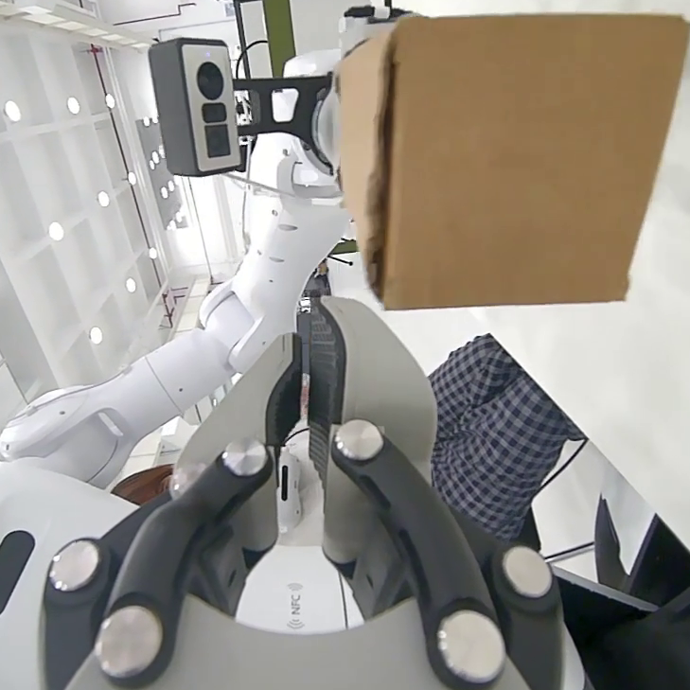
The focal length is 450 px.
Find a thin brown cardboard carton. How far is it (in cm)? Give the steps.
Pixel: (499, 153)
Endpoints: (512, 16), (516, 303)
Span in pixels = √((516 - 512)² + (303 - 16)²) = 287 px
Real span ≈ 9.3 cm
Distance from the camera = focal length × real span / span in pixels = 450 × 9.3 / 287 = 14.6 cm
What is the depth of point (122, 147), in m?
6.629
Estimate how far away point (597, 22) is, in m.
0.126
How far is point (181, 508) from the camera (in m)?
0.076
